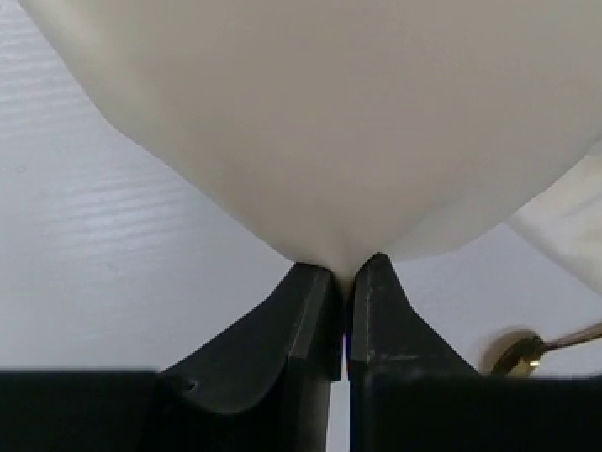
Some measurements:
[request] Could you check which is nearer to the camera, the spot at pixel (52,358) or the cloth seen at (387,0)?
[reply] cloth seen at (387,0)
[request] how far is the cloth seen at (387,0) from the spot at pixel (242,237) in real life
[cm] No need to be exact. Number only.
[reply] 12
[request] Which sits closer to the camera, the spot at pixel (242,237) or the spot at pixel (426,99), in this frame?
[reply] spot at pixel (426,99)
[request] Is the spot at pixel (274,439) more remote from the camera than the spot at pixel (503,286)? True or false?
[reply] False.
